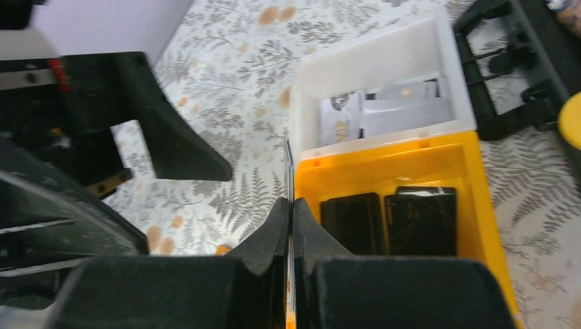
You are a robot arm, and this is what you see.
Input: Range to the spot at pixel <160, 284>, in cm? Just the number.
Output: 3.1
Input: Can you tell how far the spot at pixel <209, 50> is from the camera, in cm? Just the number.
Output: 54.4
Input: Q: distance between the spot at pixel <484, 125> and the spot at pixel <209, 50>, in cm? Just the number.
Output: 46.7
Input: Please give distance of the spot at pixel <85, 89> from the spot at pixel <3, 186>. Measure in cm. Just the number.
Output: 8.2
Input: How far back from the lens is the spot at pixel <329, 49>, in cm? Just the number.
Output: 29.9
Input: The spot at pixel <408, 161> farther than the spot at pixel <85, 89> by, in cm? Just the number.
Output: 4.4
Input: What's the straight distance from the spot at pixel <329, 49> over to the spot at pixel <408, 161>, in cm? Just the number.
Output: 14.1
